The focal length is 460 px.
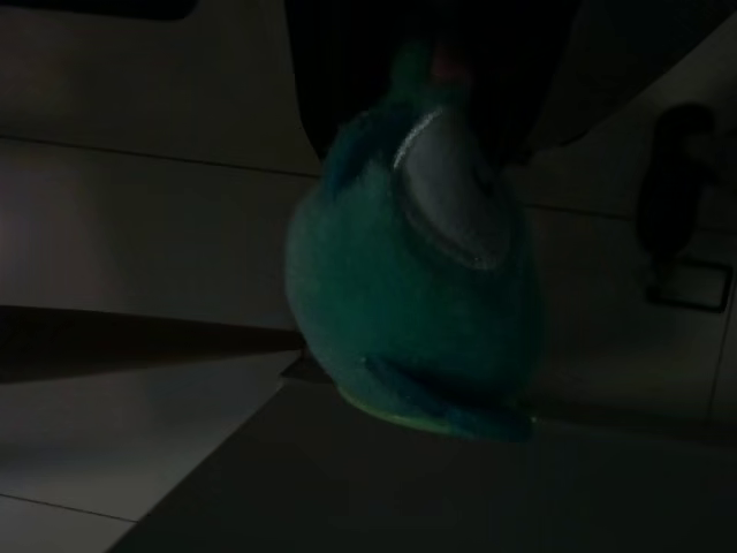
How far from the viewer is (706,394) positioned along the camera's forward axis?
0.629 meters

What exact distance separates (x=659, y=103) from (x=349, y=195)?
688mm

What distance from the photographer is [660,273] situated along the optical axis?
61.8cm

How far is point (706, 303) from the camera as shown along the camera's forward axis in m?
0.614

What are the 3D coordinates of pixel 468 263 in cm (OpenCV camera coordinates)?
(1.5, -0.3, 7.0)

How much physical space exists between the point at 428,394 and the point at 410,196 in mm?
32

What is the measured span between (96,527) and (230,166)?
63.9 cm

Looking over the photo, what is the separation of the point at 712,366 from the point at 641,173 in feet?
0.935

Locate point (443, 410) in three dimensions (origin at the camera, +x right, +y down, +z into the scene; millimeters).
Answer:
(12, 21, 74)

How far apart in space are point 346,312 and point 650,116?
2.231 feet

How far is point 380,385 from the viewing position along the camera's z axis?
0.250 ft

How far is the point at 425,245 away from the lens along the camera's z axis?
0.223 feet

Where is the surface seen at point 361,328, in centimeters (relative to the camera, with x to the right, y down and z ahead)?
(-0.1, 0.7, 7.6)

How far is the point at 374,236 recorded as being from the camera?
68 millimetres

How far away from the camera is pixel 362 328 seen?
0.248 ft

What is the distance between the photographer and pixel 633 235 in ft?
2.021

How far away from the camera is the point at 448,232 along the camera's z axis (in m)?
0.068
